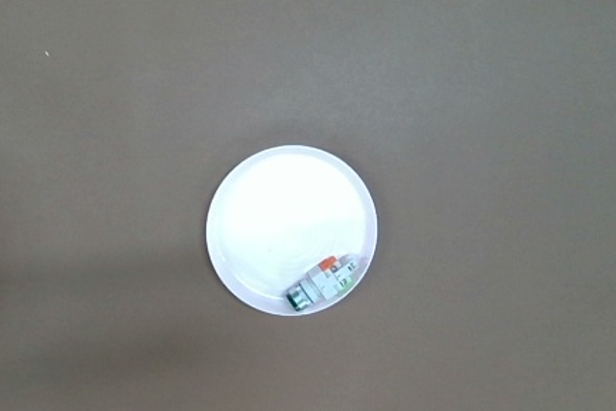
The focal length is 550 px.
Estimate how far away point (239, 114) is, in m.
0.588
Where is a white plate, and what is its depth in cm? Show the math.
Pixel: (292, 206)
Endpoints: (231, 291), (352, 170)
Span in the image = √((352 − 231)² + (291 − 170)²) = 171 px
Actual span ≈ 18.4 cm
Distance from the camera = focal length × actual span ÷ span in the image = 550 × 18.4 ÷ 171 = 59.2 cm
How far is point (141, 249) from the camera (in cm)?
61.9
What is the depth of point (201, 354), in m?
0.641
